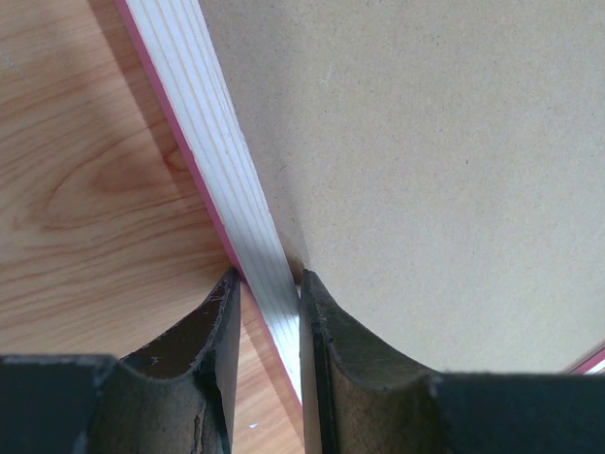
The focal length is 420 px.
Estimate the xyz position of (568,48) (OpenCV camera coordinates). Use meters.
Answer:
(0.101, -0.068, 0.166)

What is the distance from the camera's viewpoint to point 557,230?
0.228 metres

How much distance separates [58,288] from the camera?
0.120m

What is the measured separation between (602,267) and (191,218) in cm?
26.9

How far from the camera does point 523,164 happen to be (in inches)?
7.36

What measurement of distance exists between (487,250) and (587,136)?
2.68 inches

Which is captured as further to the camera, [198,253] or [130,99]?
[198,253]

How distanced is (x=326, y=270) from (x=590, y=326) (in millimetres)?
259

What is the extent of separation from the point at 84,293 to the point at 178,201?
41 mm

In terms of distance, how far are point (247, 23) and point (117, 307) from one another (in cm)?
9.5

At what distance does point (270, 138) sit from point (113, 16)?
51 millimetres

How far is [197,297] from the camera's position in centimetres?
14.7

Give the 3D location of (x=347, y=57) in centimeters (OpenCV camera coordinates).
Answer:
(1.3, -4.9, 12.3)

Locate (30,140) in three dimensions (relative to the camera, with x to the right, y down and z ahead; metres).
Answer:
(-0.068, -0.022, 0.100)

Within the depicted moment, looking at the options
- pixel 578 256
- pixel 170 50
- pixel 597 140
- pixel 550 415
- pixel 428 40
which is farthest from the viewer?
pixel 578 256

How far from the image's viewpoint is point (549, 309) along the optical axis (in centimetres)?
27.0

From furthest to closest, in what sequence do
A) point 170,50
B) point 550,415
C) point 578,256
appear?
point 578,256
point 170,50
point 550,415

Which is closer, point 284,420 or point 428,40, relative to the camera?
point 428,40

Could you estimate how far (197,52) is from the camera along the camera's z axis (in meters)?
0.102

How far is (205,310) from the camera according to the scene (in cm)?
10.1

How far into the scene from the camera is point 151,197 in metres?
0.122

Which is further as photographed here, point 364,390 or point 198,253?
point 198,253

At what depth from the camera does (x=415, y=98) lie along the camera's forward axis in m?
0.142
